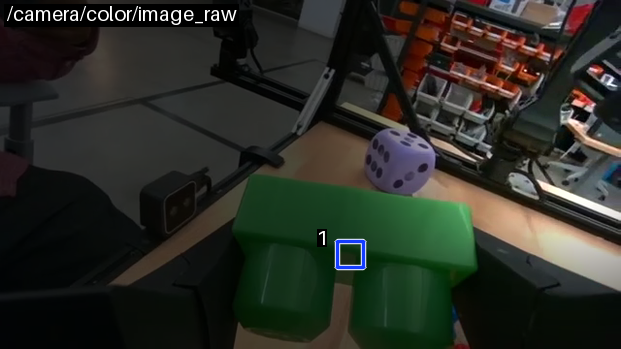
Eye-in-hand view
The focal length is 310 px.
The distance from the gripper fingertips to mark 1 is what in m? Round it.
0.03 m
